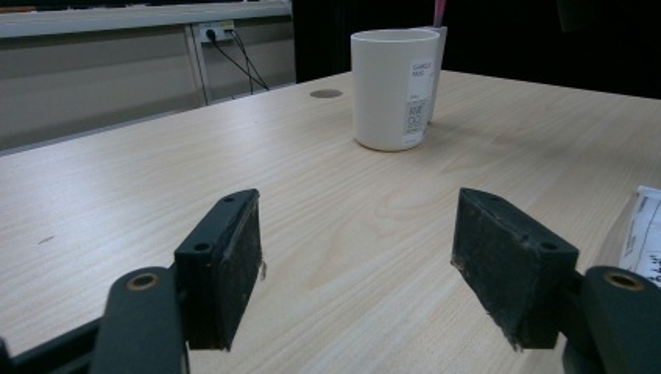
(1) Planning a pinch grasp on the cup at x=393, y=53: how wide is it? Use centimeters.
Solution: 6.8 centimeters.
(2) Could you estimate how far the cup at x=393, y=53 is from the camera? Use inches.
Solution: 10.4 inches.
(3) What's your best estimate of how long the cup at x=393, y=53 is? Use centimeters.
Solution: 11.4 centimeters.
